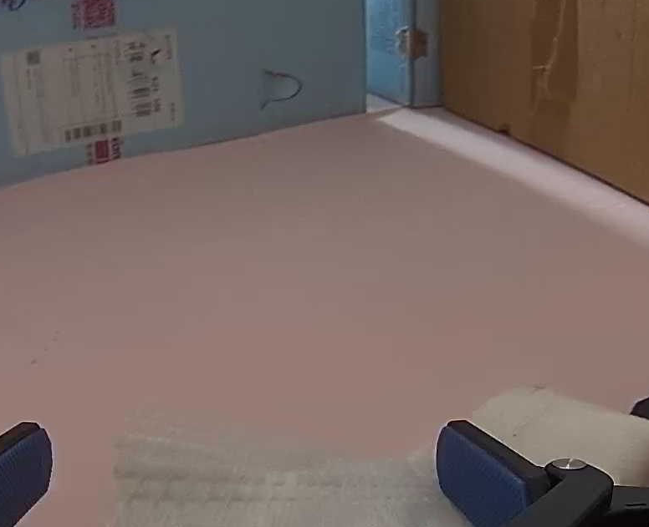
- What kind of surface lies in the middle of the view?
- It is a flat, plain pinkish surface.
- Is the point at (48, 525) more than 34 centimeters from where the picture was taken?
- Nope
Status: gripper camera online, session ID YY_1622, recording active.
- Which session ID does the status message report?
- The session ID is YY_1622.
- how far away is the spot seen at (271, 512) from the camera in this shot
Report lengths in centimeters.
- Estimated at 16.8 centimeters.
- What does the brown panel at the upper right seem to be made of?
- Cardboard
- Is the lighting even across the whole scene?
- No, a brighter strip of light falls along the right side while the rest is dimmer.
